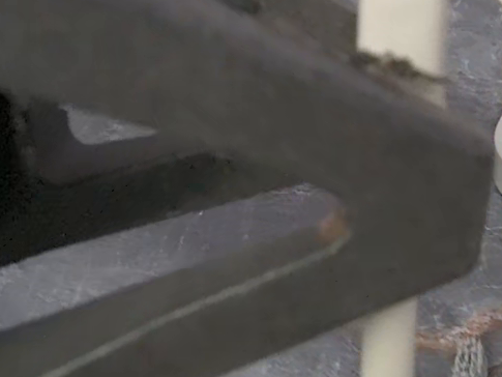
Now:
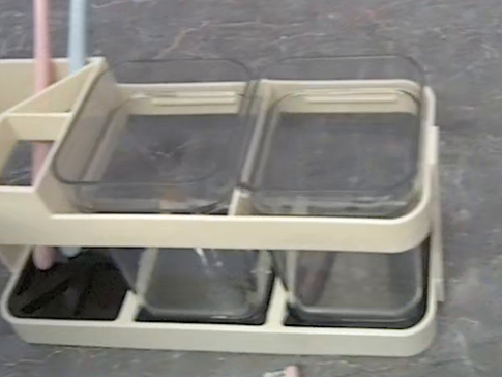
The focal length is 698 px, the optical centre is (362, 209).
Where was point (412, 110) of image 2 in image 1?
out of view
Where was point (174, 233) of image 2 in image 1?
out of view
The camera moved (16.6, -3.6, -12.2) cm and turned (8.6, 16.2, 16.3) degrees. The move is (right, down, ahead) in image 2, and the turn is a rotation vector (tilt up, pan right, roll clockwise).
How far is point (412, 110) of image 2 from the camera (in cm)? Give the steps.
Match in image 1: out of view, so can't triangulate
Depth by eye ≈ 31.0 cm
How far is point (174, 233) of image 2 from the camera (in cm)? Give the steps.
Match in image 1: out of view, so can't triangulate
Depth by eye ≈ 28.7 cm
